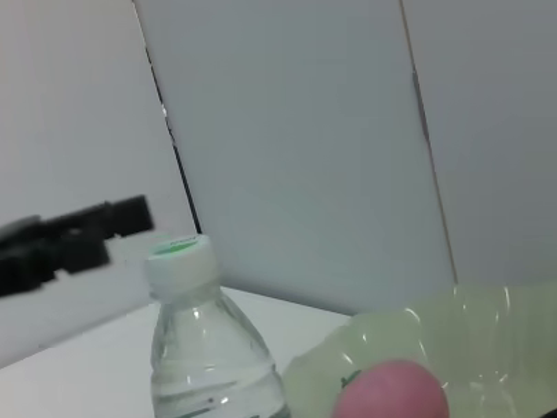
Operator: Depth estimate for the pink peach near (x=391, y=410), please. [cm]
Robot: The z-distance from the camera to the pink peach near (x=391, y=410) is 44.3 cm.
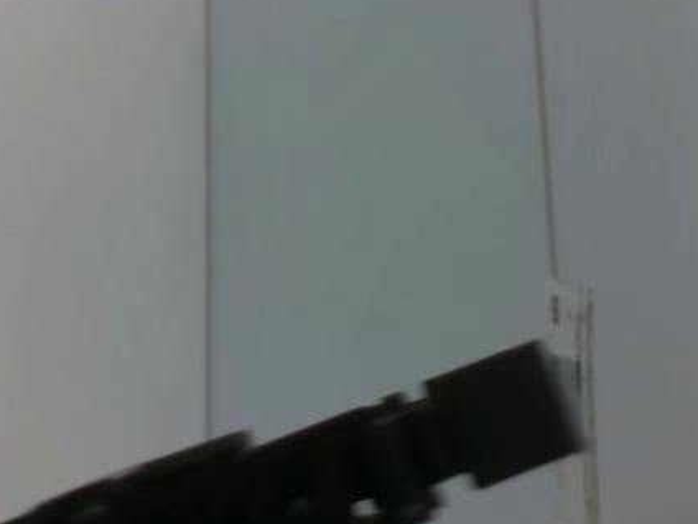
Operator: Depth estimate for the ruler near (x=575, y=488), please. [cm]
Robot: The z-distance from the camera to the ruler near (x=575, y=488) is 52.8 cm.
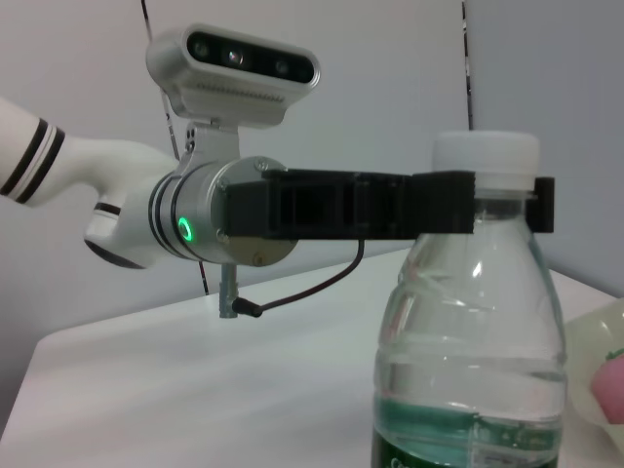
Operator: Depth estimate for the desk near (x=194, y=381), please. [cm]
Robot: The z-distance from the camera to the desk near (x=194, y=381) is 56.2 cm.
